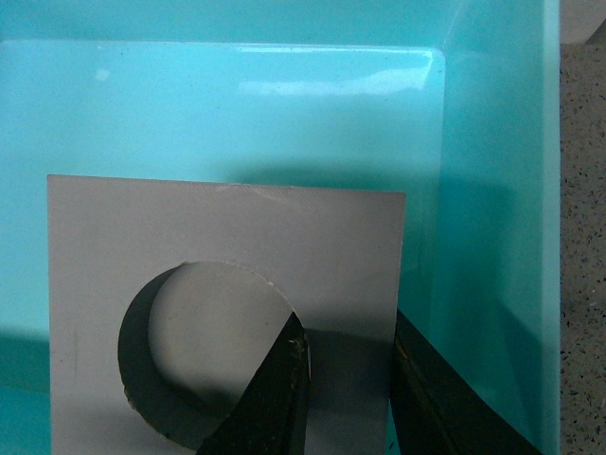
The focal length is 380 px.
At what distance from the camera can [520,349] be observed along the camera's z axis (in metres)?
0.101

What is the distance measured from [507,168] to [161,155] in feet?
0.601

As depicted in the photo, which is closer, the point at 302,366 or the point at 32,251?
the point at 302,366

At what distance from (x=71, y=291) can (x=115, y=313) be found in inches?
0.51

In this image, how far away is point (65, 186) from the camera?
0.299 feet

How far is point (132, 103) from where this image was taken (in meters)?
0.233

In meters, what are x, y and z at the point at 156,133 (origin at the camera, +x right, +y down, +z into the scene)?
(-0.088, -0.060, 0.226)

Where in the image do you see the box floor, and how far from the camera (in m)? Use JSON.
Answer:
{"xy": [285, 105], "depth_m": 0.219}

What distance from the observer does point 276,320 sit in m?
0.099

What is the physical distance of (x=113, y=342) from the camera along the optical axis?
0.093 meters

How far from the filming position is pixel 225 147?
218 mm

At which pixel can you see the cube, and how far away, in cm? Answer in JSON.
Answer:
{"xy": [228, 237], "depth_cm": 8.7}

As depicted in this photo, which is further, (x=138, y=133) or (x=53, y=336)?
(x=138, y=133)

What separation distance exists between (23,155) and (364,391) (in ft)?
0.846

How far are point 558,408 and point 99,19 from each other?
28.4 cm

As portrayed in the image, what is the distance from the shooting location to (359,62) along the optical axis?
0.217 m

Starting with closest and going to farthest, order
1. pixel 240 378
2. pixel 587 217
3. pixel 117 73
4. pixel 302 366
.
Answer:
pixel 302 366 → pixel 240 378 → pixel 587 217 → pixel 117 73

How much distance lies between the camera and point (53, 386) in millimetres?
96

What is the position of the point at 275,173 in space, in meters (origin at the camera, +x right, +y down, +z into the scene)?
(-0.016, -0.033, 0.212)
